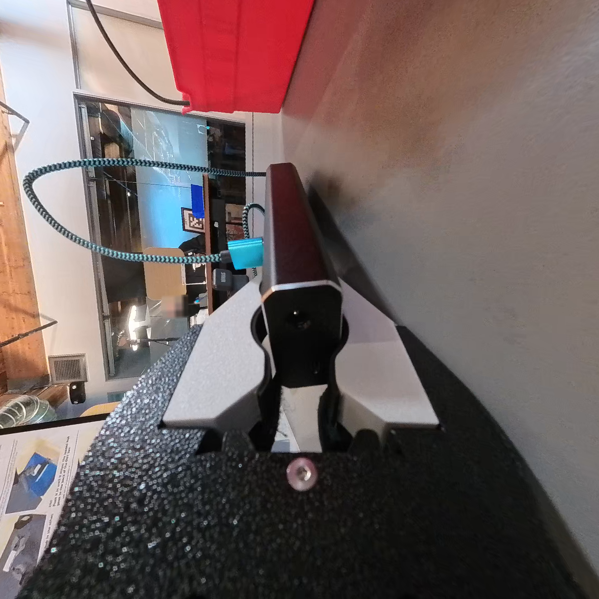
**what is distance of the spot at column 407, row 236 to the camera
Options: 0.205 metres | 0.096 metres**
0.096 metres

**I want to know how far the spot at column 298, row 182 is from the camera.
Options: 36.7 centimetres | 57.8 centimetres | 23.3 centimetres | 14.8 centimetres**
14.8 centimetres

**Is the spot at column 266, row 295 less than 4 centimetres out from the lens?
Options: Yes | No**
No

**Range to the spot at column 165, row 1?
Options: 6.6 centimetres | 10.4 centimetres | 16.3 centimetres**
16.3 centimetres

